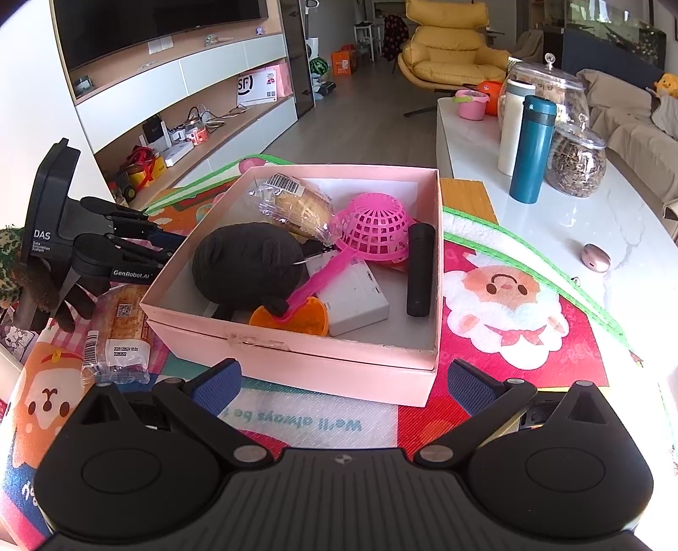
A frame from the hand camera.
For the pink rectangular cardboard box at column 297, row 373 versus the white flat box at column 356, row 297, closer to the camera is the pink rectangular cardboard box.
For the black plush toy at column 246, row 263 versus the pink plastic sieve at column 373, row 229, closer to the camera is the black plush toy.
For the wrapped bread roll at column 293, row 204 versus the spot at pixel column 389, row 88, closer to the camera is the wrapped bread roll at column 293, row 204.
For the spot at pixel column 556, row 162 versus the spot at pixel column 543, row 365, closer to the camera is the spot at pixel column 543, row 365.
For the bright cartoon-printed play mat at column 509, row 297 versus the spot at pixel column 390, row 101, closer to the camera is the bright cartoon-printed play mat at column 509, row 297.
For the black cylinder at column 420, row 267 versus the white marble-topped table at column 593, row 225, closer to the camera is the black cylinder.
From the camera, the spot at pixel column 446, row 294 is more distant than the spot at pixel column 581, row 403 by 18.4 cm.
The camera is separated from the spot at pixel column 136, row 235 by 27.4 cm.
